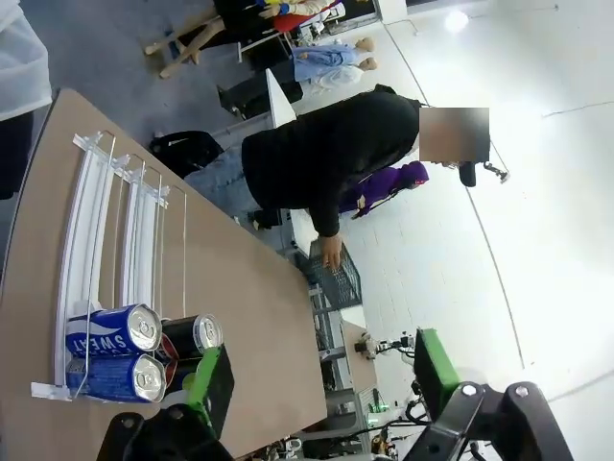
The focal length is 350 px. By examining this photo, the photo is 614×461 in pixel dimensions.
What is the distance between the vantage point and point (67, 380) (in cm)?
32.5

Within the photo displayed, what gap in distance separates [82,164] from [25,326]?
0.864 feet

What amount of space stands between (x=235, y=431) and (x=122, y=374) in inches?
17.49

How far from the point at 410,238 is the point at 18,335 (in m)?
5.28

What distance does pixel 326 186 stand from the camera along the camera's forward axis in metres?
1.04

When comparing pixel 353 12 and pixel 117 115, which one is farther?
pixel 353 12

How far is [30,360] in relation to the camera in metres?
0.29

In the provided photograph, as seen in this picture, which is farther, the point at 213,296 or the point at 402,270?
the point at 402,270

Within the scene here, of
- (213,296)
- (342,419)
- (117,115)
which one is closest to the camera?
(213,296)

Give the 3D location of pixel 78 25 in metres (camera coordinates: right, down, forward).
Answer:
(-1.395, -1.317, 1.399)

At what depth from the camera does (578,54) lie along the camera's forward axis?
3.95 m

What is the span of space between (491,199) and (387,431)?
3.92 metres

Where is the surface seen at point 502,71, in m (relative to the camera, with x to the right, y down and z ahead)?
(2.967, -2.784, 4.428)

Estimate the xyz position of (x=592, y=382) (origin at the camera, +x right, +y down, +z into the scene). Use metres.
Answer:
(3.942, 1.903, 3.515)

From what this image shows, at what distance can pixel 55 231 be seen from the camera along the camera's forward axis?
373 millimetres

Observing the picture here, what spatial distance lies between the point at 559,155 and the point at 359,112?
4.67m

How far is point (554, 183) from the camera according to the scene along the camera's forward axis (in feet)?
13.21

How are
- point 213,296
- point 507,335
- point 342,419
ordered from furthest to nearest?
1. point 507,335
2. point 342,419
3. point 213,296

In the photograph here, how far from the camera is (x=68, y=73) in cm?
135.0

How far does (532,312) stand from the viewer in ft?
13.96

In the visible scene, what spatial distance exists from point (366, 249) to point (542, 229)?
269.7 cm

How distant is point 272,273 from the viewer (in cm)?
110.4
